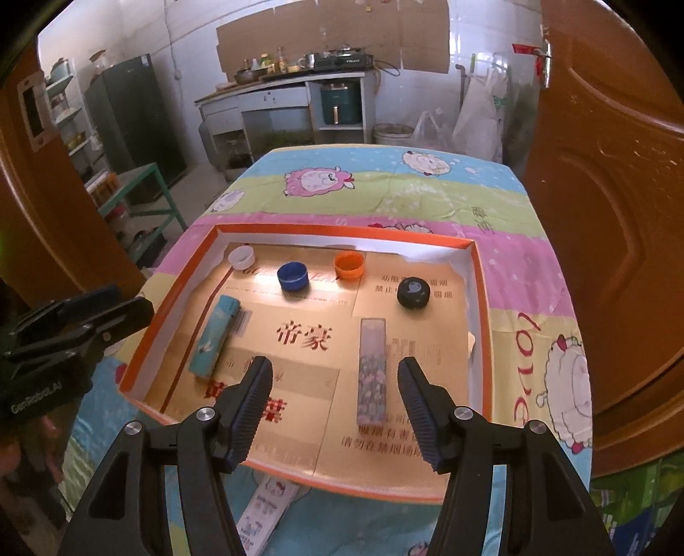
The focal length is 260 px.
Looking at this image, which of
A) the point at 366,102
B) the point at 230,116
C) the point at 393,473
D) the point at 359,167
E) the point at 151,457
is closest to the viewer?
the point at 151,457

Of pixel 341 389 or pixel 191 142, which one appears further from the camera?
pixel 191 142

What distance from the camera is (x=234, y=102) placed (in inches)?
51.63

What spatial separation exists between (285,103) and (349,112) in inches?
15.62

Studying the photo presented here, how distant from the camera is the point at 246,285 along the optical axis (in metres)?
0.267

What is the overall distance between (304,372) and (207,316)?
12.2cm

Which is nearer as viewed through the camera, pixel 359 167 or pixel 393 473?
pixel 393 473

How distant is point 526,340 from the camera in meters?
0.198

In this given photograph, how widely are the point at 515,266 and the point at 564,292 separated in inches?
2.88

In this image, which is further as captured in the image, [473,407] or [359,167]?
[359,167]

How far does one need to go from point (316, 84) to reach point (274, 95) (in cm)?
26.8

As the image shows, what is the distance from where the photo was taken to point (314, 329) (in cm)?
22.5

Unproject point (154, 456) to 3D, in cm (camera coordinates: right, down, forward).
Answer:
(-5.8, 5.2, 5.7)

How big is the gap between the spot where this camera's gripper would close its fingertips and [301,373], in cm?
8.4

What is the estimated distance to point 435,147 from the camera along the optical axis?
101.9 centimetres

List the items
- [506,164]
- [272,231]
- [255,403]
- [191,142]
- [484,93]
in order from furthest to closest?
[191,142]
[506,164]
[484,93]
[272,231]
[255,403]

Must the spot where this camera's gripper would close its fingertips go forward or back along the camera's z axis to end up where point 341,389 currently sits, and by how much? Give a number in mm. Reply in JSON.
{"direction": "forward", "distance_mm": 63}

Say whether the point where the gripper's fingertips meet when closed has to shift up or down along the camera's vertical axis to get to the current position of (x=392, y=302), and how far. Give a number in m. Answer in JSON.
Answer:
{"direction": "up", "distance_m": 0.028}

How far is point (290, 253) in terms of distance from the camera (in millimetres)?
292

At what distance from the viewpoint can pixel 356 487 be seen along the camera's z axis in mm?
144

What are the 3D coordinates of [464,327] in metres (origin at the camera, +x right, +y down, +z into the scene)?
(0.109, 0.030, 0.209)

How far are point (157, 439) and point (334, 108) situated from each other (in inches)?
69.07

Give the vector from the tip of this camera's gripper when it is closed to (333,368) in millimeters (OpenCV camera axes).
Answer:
(-4, 23, 73)

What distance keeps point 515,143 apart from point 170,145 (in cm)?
290.2

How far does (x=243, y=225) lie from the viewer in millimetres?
291

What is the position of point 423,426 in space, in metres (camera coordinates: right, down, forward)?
(0.029, 0.046, 0.079)

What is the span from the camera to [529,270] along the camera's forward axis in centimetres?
24.9
